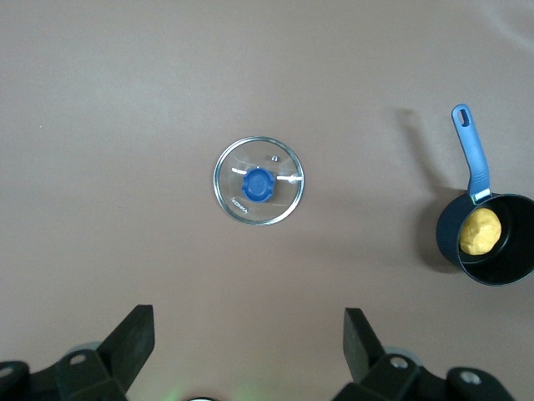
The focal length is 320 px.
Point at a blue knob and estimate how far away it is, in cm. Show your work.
Location: (259, 180)
Endpoints: (258, 167), (258, 201)
Size in pixels = 201 - 167 = 34 px
Physical size ≈ 6.1 cm
Distance = focal length × physical size / size in pixels = 320 × 6.1 / 34 = 57.4 cm
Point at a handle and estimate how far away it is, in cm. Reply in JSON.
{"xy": [462, 119], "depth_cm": 53.0}
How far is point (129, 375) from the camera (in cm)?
12.3
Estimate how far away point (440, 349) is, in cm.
69.8
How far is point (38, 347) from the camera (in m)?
0.68
